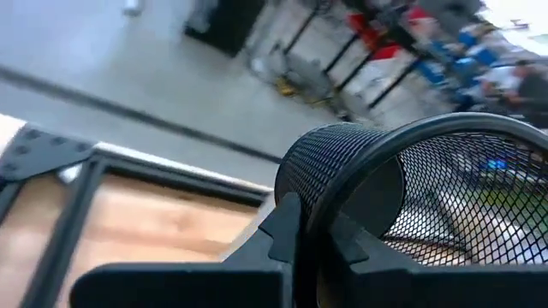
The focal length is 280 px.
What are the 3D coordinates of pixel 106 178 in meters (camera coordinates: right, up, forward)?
(-0.183, -0.023, 0.296)

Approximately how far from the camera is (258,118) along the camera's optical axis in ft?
6.88

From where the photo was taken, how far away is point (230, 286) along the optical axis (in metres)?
0.04

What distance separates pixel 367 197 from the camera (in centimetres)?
16.2

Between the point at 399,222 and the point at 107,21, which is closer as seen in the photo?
the point at 399,222

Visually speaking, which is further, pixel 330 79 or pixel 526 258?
pixel 330 79

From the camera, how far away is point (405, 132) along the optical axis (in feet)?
0.25

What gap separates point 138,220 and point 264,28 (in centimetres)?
268.6

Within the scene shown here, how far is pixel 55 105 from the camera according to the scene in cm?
126.3

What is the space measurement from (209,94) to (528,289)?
2.03 metres

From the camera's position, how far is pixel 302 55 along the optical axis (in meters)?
3.00

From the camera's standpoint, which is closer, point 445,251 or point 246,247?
point 246,247

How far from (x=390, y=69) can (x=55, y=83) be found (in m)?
3.06

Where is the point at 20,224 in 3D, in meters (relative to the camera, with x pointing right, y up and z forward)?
(-0.217, -0.057, 0.232)

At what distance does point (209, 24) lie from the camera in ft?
7.11

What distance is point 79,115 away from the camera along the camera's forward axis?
130.4cm

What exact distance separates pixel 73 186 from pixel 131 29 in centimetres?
205.3
